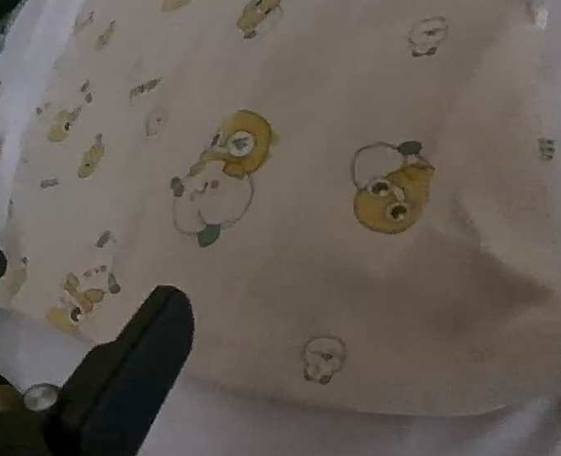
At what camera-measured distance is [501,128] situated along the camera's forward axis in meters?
0.100

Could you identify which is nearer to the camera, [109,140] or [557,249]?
[557,249]

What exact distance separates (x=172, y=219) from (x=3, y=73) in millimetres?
469

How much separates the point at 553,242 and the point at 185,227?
0.366ft

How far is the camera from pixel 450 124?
10.9cm

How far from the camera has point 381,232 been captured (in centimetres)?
11.5

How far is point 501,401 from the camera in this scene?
87mm

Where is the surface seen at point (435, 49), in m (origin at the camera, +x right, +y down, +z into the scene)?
(0.038, -0.045, 0.117)

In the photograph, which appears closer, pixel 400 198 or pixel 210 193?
pixel 400 198

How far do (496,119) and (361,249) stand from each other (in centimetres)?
4.3

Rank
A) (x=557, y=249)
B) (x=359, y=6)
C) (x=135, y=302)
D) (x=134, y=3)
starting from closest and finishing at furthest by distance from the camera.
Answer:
(x=557, y=249) < (x=359, y=6) < (x=135, y=302) < (x=134, y=3)

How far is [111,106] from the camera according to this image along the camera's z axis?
0.782ft

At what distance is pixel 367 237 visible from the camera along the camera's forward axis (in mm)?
117

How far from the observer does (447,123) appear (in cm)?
10.9

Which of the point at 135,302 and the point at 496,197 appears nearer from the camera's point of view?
the point at 496,197

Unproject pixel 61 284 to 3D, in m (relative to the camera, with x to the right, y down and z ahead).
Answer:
(-0.099, 0.027, 0.213)

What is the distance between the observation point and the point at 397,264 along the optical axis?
0.360ft

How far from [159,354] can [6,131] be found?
1.246 ft

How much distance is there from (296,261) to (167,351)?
43mm

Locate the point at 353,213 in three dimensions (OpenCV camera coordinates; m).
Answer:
(0.017, -0.003, 0.121)

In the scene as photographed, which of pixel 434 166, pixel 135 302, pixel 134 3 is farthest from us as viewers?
pixel 134 3

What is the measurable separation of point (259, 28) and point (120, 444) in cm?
14.6

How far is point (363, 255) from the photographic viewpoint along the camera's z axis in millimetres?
116
